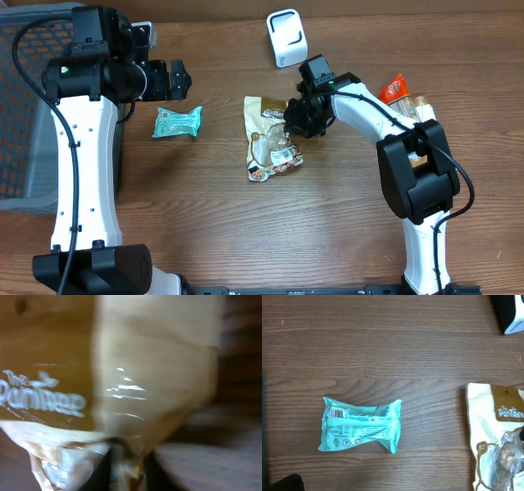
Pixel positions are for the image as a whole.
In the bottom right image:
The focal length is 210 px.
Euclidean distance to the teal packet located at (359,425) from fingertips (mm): 238
